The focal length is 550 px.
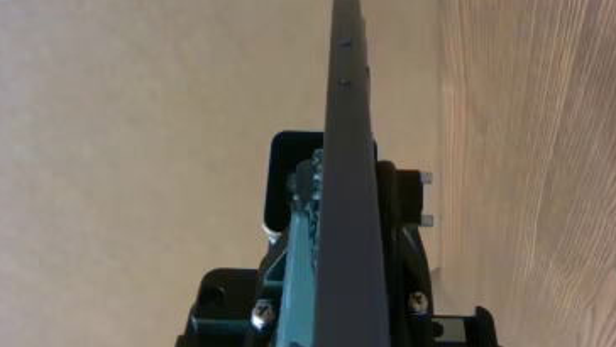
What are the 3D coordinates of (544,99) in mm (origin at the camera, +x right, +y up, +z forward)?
(191, 60, 427)

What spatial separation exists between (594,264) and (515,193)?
10.9 centimetres

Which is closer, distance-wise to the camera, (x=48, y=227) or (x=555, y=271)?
(x=48, y=227)

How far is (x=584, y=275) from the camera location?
1.645ft

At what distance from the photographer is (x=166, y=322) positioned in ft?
2.187

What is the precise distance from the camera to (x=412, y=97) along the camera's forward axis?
1.896ft

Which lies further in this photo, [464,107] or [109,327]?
[109,327]

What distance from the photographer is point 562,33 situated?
371 millimetres

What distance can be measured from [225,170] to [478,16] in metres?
0.271

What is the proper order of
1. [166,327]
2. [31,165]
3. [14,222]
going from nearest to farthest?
1. [31,165]
2. [14,222]
3. [166,327]

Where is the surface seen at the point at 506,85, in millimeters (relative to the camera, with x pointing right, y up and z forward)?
(175, 77, 468)

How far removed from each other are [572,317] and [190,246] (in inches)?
16.42

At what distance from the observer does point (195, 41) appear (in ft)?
1.416

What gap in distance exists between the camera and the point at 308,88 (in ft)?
1.676

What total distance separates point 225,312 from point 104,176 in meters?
0.346

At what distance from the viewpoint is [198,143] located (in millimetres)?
502

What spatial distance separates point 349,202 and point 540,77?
37.8cm

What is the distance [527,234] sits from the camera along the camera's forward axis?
0.571m

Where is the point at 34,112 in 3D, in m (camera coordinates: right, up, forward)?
(-0.197, 0.044, 0.419)

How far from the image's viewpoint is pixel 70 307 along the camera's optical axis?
1.905 ft

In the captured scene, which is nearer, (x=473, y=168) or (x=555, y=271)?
(x=555, y=271)

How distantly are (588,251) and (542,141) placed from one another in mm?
112

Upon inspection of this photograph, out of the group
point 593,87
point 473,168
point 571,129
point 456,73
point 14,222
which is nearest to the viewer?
point 593,87
